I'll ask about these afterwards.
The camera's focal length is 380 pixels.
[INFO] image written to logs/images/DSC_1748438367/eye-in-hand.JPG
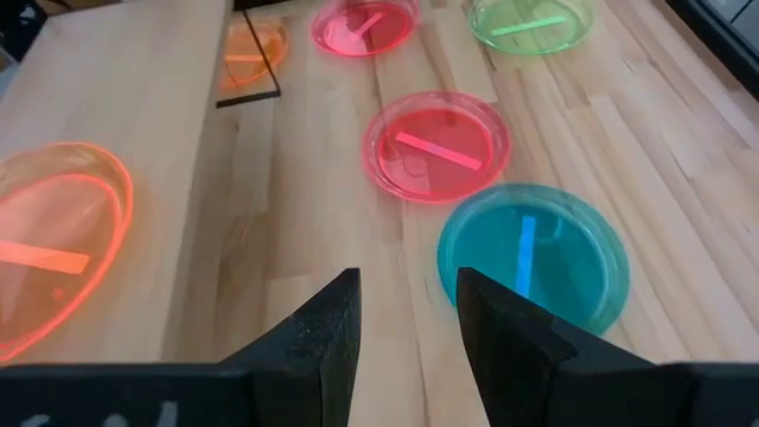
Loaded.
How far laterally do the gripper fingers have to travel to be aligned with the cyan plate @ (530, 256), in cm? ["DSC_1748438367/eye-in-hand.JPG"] right: 12.9 cm
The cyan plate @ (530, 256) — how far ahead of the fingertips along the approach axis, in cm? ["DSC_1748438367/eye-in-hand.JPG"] 21.8 cm
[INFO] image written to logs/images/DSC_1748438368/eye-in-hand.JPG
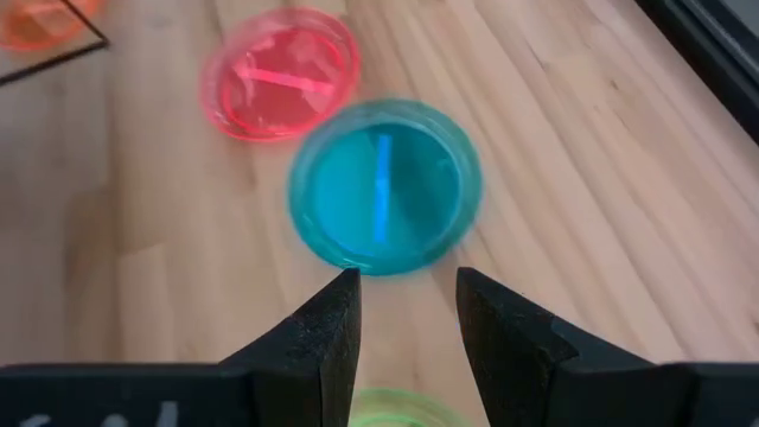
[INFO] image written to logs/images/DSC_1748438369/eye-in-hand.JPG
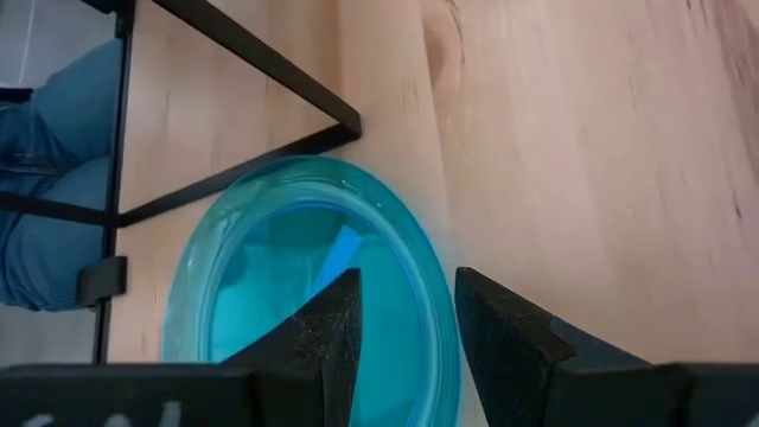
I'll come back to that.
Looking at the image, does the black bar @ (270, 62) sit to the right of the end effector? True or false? false
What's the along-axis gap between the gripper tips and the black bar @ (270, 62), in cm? 4.5 cm
